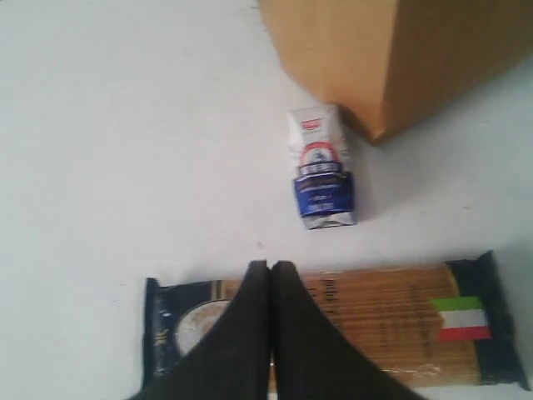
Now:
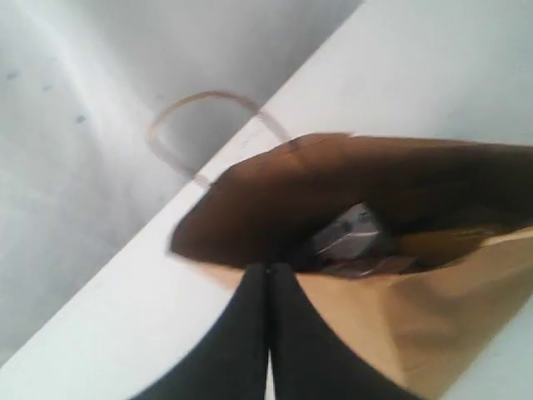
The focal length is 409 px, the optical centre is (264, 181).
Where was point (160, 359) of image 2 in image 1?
[126, 68]
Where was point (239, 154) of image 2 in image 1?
out of view
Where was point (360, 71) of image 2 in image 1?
out of view
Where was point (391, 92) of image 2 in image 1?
out of view
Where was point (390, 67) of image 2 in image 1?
out of view
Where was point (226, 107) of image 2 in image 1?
out of view
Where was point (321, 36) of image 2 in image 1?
out of view
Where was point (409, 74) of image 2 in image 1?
out of view
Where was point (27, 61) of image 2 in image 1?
out of view
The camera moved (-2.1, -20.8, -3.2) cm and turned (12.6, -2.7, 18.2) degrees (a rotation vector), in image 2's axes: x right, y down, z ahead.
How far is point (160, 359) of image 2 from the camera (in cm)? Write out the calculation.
Same point in image 1: (126, 68)
Lens distortion: small
With the camera's turn undone = (126, 68) rotated by (-12.6, 2.7, -18.2) degrees = (137, 204)
Shift in y = 204 - 359 = -155 px
Pixels from centre = 204 - 181 = 23 px
Depth = (focal length * move down - pixels from centre * move ahead) / shift = (409 * (-20.8) - 23 * (-3.2)) / (-155) = (-8507.2 - (-73.6)) / (-155) = -8433.6 / (-155) = 54.4 cm
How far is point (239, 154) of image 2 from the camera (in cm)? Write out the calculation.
Same point in image 1: out of view, so can't triangulate
Depth by eye ≈ 68.0 cm
